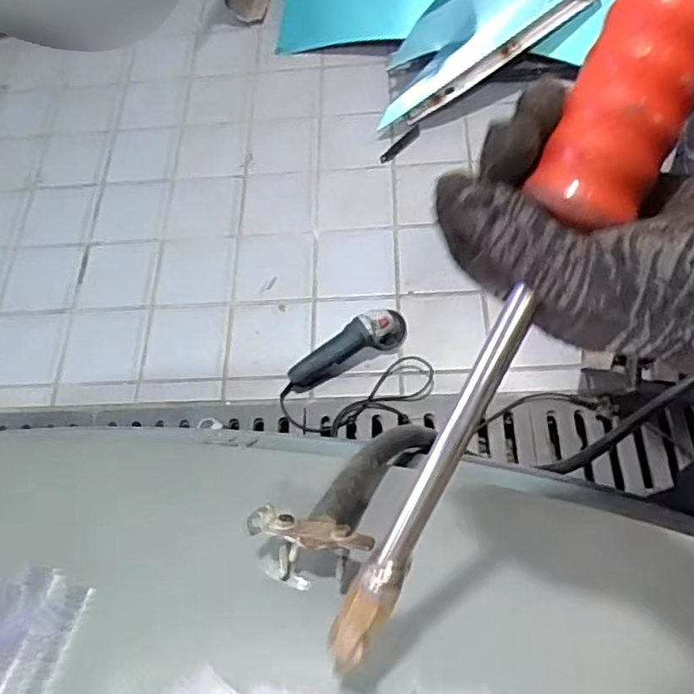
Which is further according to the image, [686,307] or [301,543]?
[301,543]

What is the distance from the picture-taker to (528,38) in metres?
1.689

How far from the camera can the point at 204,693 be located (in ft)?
1.188

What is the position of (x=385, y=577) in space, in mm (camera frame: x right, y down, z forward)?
(19, 116, 316)

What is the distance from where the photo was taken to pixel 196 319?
1.528 metres

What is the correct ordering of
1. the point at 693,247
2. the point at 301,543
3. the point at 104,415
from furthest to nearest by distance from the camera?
the point at 104,415, the point at 301,543, the point at 693,247

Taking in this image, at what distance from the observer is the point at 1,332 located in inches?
62.24

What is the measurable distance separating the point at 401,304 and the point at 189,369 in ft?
1.725

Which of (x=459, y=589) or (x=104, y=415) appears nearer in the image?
(x=459, y=589)

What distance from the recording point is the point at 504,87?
175.8 cm

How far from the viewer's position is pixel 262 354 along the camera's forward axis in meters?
1.483

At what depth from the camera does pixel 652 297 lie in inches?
9.32

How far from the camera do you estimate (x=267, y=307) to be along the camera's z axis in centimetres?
156.6

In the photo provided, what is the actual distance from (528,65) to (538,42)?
6.1cm

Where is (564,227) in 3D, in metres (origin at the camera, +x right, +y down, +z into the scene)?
(0.087, -0.048, 0.250)

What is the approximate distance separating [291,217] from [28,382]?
0.786 meters

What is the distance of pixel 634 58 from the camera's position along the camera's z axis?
9.52 inches

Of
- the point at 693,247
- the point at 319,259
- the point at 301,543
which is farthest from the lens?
the point at 319,259

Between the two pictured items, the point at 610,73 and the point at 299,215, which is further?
the point at 299,215

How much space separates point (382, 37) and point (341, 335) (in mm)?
1037

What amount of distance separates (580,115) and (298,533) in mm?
280

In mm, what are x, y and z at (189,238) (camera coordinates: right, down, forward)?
(-419, -288, 1665)

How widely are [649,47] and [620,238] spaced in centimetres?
7.3
